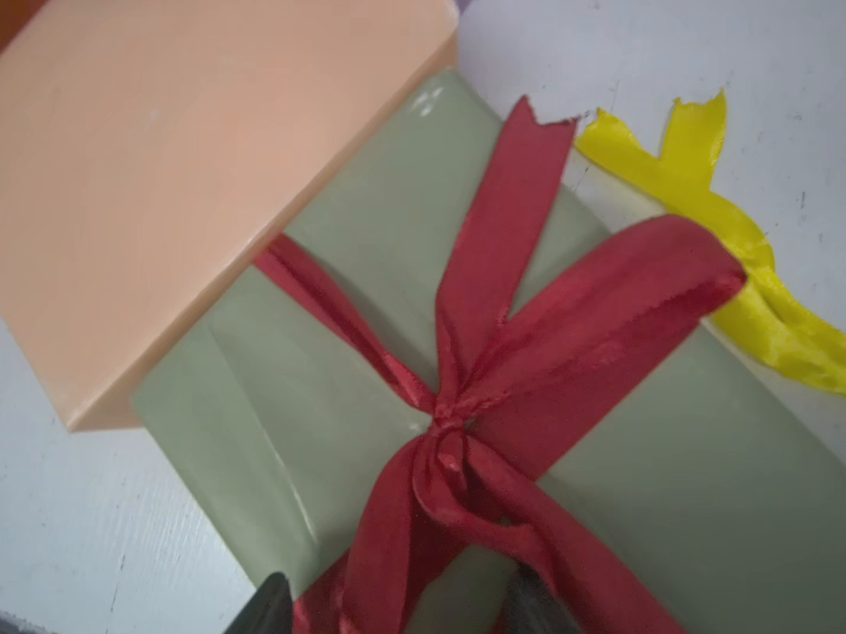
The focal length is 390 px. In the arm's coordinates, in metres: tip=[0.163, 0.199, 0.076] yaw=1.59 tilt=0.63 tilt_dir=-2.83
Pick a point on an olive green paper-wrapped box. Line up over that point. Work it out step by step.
Olive green paper-wrapped box: pixel (759, 541)
Going straight down, the gripper lands at: (390, 591)
Offset right in the picture ≈ 0.082 m
Offset up in the picture ≈ 0.013 m
Picture right, in the arm's axes = (cos(yaw), sin(yaw)) = (cos(1.59), sin(1.59)) = (-0.019, 1.000)
Picture up, in the arm's axes = (-sin(yaw), cos(yaw)) = (-1.000, -0.019)
Move = offset right × picture right + offset up × picture up = 0.082 × (-0.019, 1.000) + 0.013 × (-1.000, -0.019) = (-0.015, 0.082) m
New position = tip + move = (0.163, 0.199) + (-0.015, 0.082) = (0.148, 0.281) m
Distance to move = √((-0.015)² + 0.082²) = 0.083 m
Already lined up (within 0.02 m)? 0.083 ≥ 0.02, so no
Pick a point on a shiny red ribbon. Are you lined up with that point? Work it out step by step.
Shiny red ribbon: pixel (540, 370)
Going straight down, the gripper lands at: (390, 591)
Offset right in the picture ≈ 0.037 m
Offset up in the picture ≈ 0.049 m
Picture right, in the arm's axes = (cos(yaw), sin(yaw)) = (cos(1.59), sin(1.59)) = (-0.019, 1.000)
Picture up, in the arm's axes = (-sin(yaw), cos(yaw)) = (-1.000, -0.019)
Move = offset right × picture right + offset up × picture up = 0.037 × (-0.019, 1.000) + 0.049 × (-1.000, -0.019) = (-0.050, 0.036) m
New position = tip + move = (0.163, 0.199) + (-0.050, 0.036) = (0.113, 0.235) m
Distance to move = √((-0.050)² + 0.036²) = 0.062 m
Lined up (within 0.02 m)? 0.062 ≥ 0.02, so no
